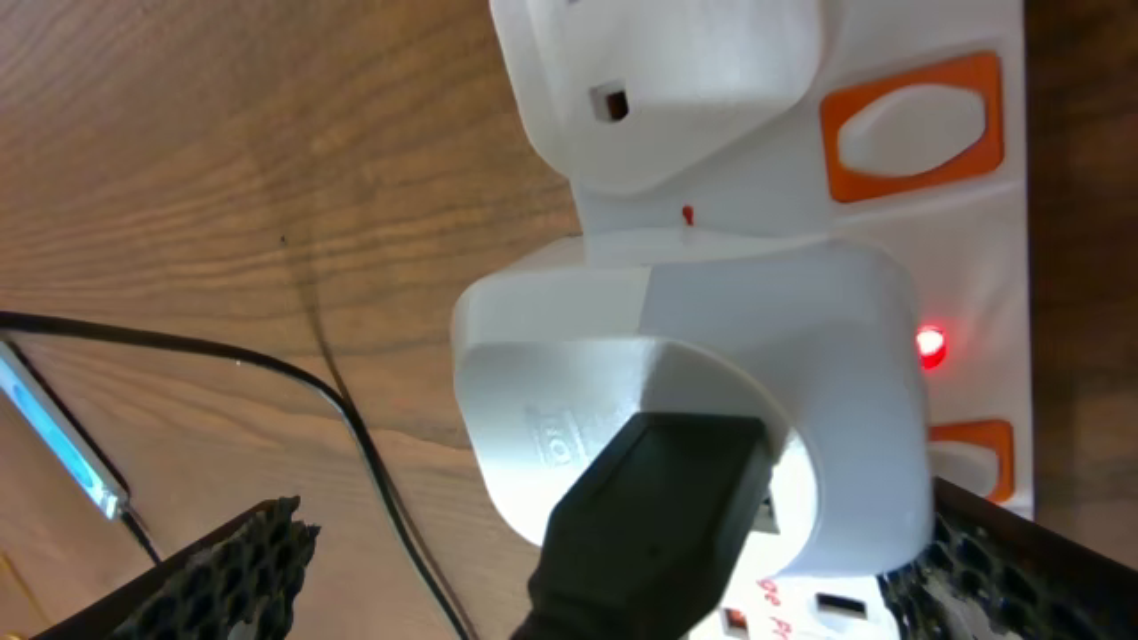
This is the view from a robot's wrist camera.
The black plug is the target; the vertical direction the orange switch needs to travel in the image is down.
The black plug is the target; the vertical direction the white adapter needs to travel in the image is down.
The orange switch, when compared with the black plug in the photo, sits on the right.
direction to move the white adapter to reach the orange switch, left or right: right
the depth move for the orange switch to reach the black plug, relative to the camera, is closer
